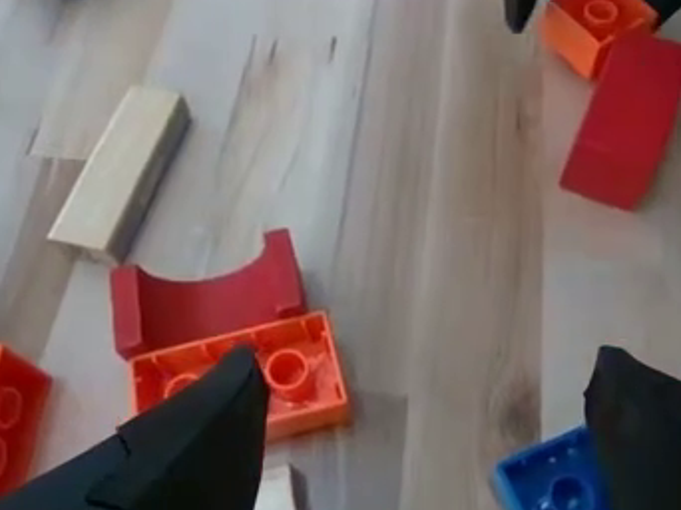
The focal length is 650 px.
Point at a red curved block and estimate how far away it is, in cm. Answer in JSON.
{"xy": [170, 313], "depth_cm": 21.6}
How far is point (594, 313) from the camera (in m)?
0.23
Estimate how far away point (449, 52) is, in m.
0.28
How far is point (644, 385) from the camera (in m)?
0.09
